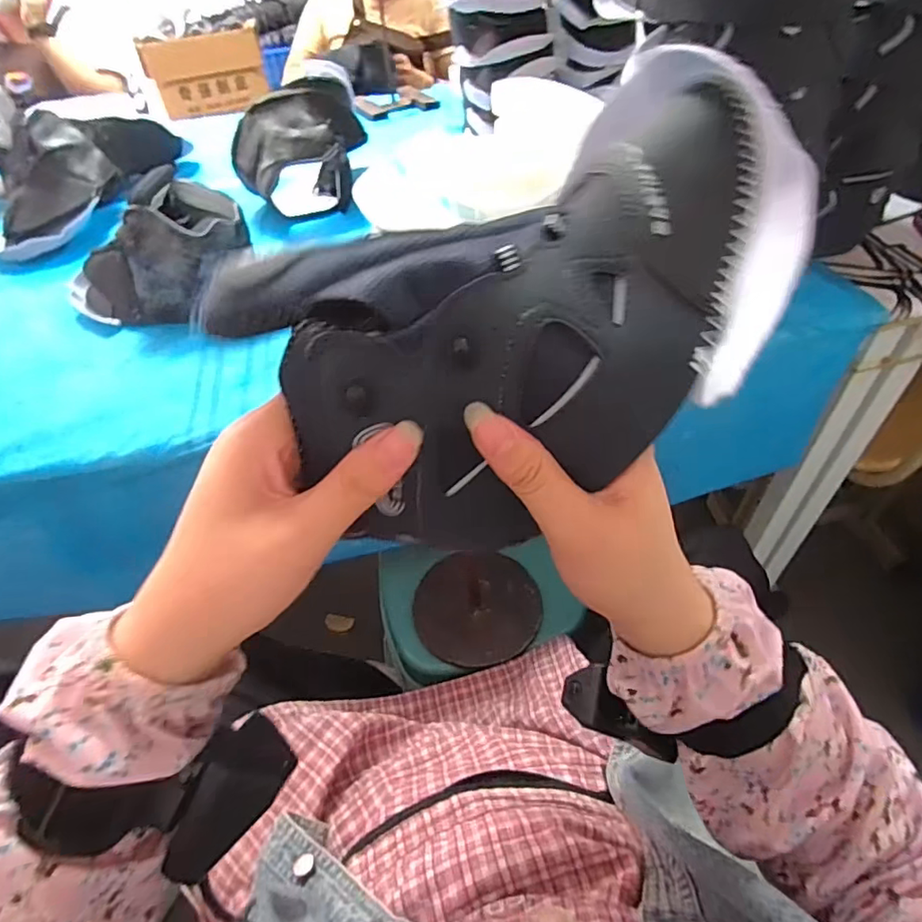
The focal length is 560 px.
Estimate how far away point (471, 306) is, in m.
0.182
